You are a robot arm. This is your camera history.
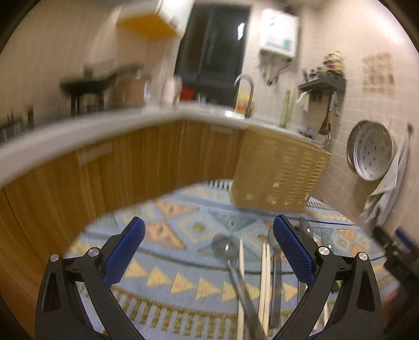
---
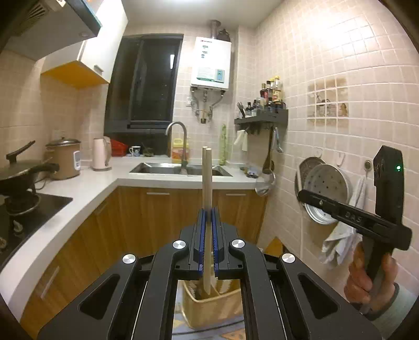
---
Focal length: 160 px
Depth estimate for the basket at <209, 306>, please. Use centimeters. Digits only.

20.2

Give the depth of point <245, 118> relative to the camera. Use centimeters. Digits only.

108.9

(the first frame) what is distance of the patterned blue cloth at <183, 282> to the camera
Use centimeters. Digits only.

14.8

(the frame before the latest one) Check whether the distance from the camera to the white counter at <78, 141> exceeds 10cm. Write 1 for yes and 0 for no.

1

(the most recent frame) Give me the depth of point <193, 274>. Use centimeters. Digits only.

6.7

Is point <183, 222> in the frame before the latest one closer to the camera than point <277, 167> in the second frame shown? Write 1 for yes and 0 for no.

1

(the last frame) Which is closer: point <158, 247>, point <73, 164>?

point <73, 164>

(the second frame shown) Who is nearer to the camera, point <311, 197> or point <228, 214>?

point <311, 197>

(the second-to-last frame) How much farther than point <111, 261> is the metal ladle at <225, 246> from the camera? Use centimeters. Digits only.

15.1

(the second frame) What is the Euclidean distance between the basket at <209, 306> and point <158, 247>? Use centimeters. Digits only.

98.7

